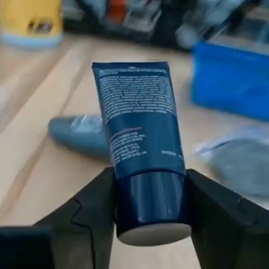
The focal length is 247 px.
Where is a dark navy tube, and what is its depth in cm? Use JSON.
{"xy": [137, 112], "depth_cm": 9.9}
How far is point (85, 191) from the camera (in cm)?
8.1
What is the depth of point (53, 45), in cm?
41.7
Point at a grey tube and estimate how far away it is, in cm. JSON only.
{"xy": [79, 134], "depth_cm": 20.7}
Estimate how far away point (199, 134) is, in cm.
28.2
